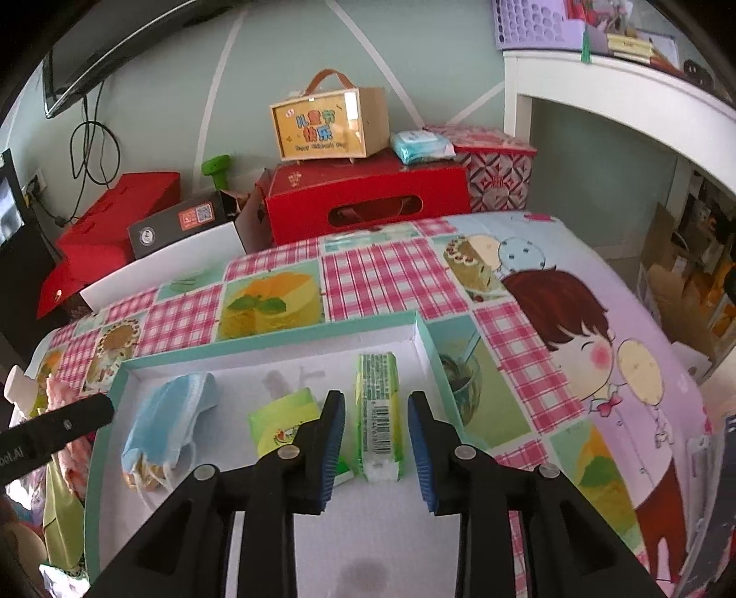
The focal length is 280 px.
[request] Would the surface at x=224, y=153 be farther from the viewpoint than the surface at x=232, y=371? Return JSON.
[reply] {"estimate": true}
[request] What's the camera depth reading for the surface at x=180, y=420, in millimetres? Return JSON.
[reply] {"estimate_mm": 158}
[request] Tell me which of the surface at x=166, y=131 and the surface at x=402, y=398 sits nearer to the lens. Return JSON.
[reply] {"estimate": "surface at x=402, y=398"}
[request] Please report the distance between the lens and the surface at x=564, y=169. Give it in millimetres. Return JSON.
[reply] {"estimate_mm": 640}
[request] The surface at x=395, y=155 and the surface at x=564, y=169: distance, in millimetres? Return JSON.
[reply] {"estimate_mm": 612}
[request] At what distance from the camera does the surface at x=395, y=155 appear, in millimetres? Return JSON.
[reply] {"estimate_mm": 464}
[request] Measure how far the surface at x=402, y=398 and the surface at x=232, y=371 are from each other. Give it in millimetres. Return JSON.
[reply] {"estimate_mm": 141}
